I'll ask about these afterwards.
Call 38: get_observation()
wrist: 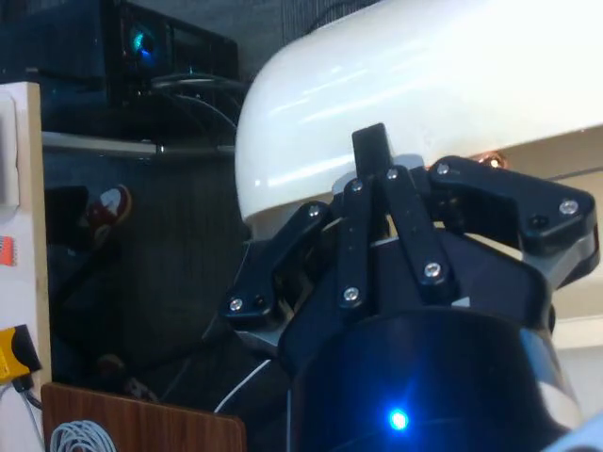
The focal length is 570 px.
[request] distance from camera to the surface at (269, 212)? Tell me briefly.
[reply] Roughly 32.1 centimetres from the viewpoint.
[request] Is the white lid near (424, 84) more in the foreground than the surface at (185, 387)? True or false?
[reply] true
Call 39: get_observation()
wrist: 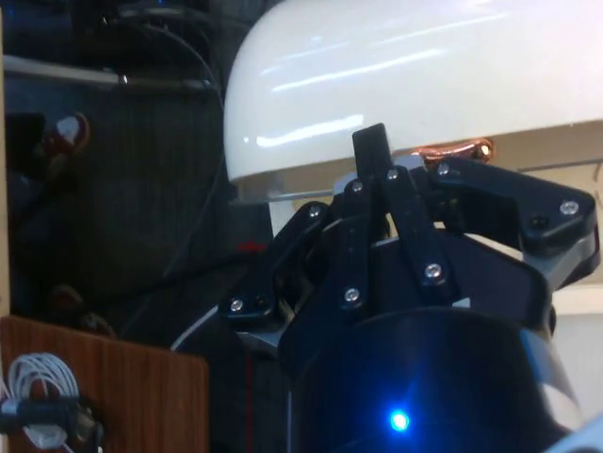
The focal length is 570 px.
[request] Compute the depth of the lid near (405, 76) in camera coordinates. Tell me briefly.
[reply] Somewhere near 27.0 centimetres.
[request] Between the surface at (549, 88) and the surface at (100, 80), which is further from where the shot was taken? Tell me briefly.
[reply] The surface at (100, 80), I'd say.
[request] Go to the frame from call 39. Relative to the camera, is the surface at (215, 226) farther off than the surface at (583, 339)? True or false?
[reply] true
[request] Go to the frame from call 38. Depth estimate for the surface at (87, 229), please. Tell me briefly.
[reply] Roughly 188.6 centimetres from the viewpoint.
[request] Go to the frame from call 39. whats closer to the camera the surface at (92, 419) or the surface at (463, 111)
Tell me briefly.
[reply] The surface at (463, 111), by the look of it.
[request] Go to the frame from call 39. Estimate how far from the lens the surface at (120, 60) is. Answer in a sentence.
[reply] Its depth is about 150.7 centimetres.
